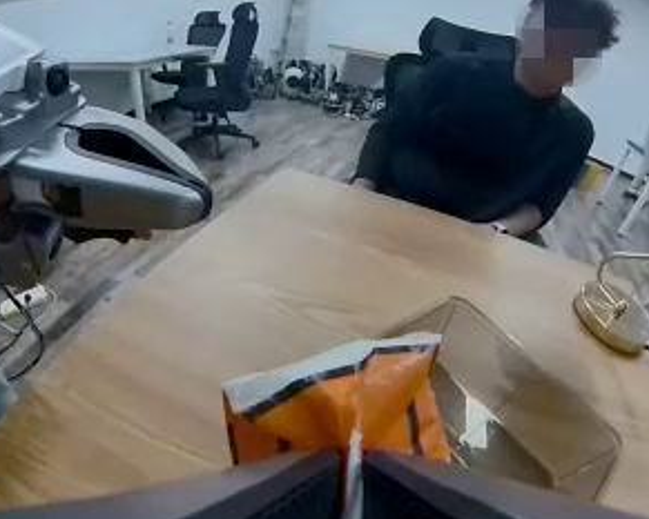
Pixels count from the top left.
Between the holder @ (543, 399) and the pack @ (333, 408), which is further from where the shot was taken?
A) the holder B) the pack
A)
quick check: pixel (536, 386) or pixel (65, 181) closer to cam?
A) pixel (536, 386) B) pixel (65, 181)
B)
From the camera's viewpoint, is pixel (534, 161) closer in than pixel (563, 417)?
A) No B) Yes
A)
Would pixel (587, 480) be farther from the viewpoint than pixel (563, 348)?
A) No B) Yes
A)
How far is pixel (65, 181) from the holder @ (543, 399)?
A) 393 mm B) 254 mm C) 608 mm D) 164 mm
A)
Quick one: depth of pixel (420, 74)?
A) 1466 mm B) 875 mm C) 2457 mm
B)
